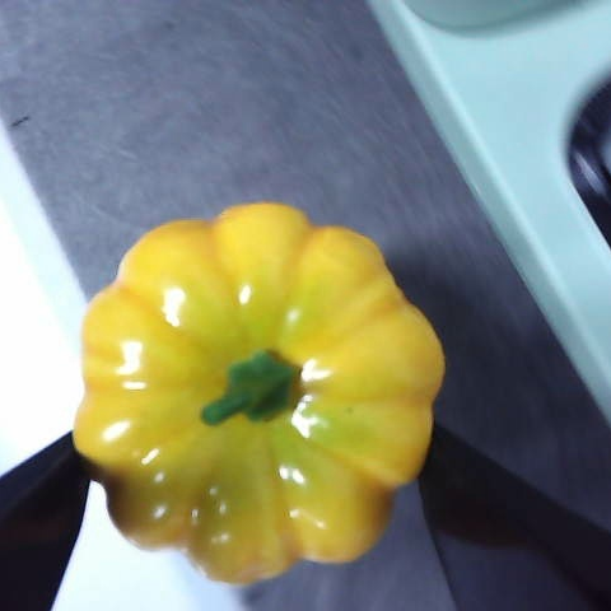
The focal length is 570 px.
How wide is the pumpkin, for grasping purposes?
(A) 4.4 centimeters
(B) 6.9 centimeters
(B) 6.9 centimeters
